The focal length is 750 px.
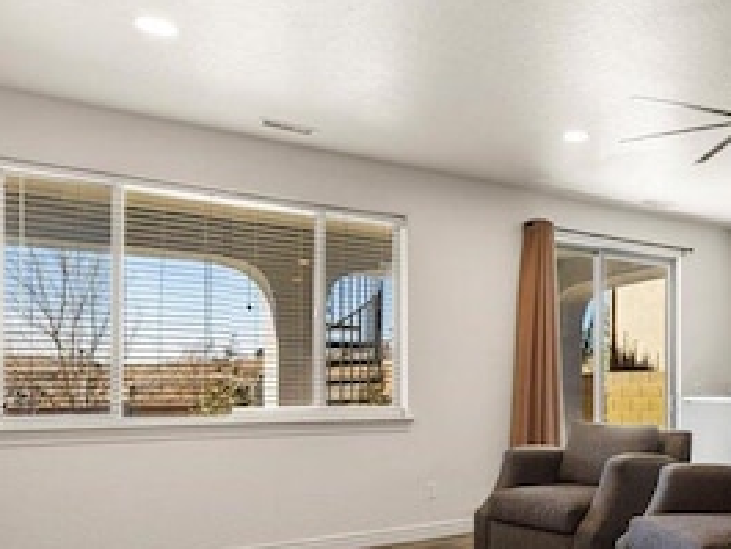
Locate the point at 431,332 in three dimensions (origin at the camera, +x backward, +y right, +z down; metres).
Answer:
(-5.21, 0.48, 0.41)

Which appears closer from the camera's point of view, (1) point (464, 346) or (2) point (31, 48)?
(2) point (31, 48)

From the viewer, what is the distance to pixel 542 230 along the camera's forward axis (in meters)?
5.50

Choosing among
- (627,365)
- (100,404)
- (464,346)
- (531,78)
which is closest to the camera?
(531,78)

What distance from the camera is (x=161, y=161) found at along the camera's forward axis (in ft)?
15.6

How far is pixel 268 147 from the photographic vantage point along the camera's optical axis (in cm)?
498

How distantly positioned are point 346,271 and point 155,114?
1.33 metres

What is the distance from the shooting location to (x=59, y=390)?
4.44 m

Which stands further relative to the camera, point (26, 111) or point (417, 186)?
point (417, 186)

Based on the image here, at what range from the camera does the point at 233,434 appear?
465cm

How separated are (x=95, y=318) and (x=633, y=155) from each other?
10.6 ft

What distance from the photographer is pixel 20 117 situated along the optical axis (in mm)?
4502

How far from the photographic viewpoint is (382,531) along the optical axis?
4841mm

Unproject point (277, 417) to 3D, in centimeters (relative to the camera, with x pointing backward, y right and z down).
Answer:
(-472, -49, 88)

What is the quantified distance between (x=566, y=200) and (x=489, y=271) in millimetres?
957

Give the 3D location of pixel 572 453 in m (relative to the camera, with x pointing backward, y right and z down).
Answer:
(-4.20, 1.21, 1.05)

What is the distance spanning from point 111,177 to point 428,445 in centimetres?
240

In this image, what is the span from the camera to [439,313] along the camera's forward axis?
5.25 m

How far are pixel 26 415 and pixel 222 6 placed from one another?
92.1 inches

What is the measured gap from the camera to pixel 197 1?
332cm

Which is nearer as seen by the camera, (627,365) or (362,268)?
(362,268)

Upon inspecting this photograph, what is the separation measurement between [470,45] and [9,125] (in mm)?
2398

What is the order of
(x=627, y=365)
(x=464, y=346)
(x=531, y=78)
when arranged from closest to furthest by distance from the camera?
(x=531, y=78) → (x=464, y=346) → (x=627, y=365)
